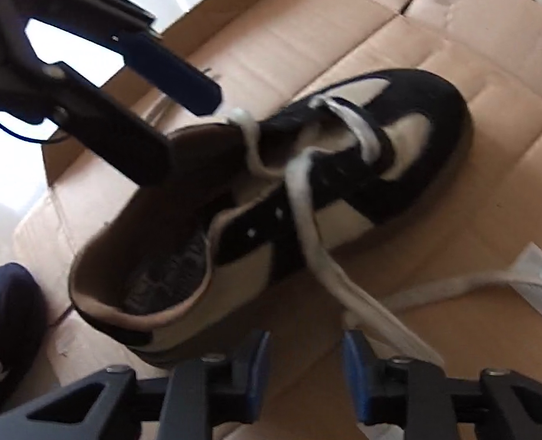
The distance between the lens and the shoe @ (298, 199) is 177 millimetres.
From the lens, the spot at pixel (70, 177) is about 372 millimetres away.
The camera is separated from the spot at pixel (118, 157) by 136 millimetres.
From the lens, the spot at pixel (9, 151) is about 441 millimetres away.
